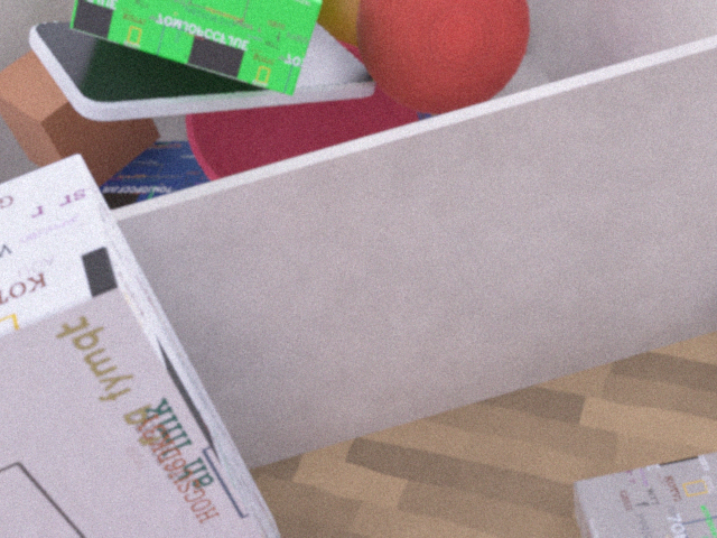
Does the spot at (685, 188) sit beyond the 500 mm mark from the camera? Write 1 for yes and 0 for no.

0

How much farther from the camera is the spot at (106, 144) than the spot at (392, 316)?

About 95 mm.

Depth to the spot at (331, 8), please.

About 482 mm.

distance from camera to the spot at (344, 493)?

About 424 mm.

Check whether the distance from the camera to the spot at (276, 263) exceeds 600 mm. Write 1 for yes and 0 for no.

0

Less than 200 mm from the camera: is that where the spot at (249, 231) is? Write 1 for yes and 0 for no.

0

